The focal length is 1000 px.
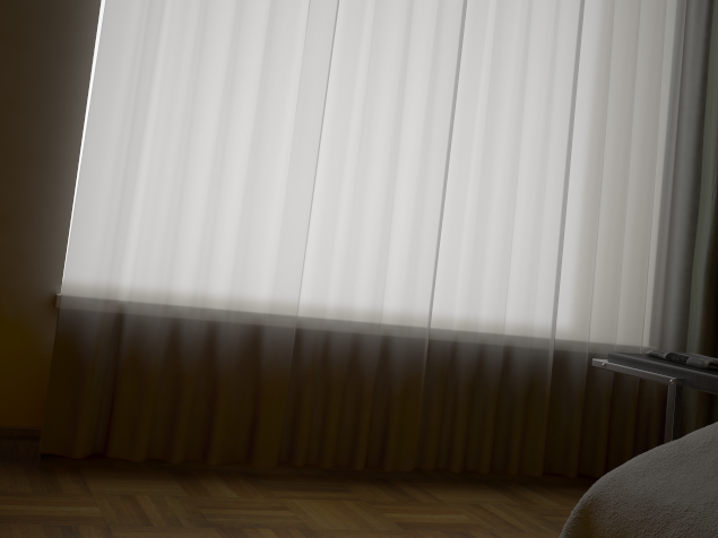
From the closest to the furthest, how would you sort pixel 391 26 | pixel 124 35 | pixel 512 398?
pixel 124 35 → pixel 391 26 → pixel 512 398

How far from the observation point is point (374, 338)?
10.3 ft

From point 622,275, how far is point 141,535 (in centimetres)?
192

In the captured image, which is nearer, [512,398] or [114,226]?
[114,226]

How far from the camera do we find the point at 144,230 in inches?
113

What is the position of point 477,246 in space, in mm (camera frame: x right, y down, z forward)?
(382, -75, 3295)

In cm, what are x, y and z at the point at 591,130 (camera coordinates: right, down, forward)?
(80, -48, 348)

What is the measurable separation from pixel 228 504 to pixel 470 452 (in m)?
0.94

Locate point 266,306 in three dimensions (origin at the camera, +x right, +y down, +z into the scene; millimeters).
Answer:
(-282, 113, 3059)

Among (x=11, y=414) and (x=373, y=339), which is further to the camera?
(x=373, y=339)

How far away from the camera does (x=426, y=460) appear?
3.30 meters

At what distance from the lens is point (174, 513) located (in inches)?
102

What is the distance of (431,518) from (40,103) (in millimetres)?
1607

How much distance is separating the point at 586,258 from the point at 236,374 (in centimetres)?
127

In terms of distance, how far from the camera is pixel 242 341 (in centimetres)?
302

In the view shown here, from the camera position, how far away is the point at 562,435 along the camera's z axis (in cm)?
352

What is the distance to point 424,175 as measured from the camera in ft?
10.5

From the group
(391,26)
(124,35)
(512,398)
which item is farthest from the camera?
(512,398)

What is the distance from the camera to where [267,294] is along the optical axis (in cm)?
306

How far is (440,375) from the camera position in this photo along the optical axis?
3295 millimetres

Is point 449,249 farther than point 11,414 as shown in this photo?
Yes

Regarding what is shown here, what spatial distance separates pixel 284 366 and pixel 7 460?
2.72 ft

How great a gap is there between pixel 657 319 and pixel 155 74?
194cm
